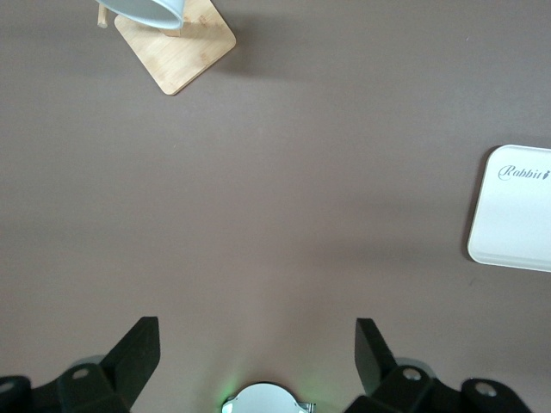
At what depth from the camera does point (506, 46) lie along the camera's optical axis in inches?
22.02

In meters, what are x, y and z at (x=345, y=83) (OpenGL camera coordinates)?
(0.119, 0.223, -0.586)

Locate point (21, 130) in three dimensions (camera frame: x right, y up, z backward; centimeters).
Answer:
(-49.4, 15.4, -63.7)

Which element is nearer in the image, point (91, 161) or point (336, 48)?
point (336, 48)

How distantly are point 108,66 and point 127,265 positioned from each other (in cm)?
38.2

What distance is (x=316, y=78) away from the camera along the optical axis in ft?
1.928

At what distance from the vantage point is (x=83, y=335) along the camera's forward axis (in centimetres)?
71.5

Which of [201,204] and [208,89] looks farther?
[201,204]

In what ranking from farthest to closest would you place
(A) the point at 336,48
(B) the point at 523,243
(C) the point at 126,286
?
(C) the point at 126,286
(B) the point at 523,243
(A) the point at 336,48

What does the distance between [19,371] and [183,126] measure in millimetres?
667

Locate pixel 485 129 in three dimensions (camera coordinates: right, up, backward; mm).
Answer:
(367, 143, -586)

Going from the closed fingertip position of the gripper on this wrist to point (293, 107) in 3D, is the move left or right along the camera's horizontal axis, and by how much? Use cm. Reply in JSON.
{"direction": "right", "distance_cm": 3.7}

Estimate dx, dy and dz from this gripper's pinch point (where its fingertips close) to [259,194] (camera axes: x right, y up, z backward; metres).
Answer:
(-0.025, 0.091, -0.469)

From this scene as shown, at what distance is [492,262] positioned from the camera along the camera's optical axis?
0.625 meters

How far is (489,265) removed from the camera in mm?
633

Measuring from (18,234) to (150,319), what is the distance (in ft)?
2.339

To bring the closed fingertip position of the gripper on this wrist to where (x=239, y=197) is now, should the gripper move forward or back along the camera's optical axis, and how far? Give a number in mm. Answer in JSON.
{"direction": "forward", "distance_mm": 472}

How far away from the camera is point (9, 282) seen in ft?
2.299

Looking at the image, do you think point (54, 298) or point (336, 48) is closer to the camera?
point (336, 48)

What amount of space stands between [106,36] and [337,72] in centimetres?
41.9

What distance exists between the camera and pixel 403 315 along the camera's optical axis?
0.662m

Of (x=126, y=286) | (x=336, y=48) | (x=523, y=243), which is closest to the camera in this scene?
(x=336, y=48)

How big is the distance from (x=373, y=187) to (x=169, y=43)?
0.446 m

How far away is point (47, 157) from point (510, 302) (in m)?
0.946

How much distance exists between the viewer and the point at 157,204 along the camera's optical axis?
2.130 ft

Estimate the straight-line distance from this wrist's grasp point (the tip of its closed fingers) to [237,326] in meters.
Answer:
0.559

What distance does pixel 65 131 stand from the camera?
2.075 feet
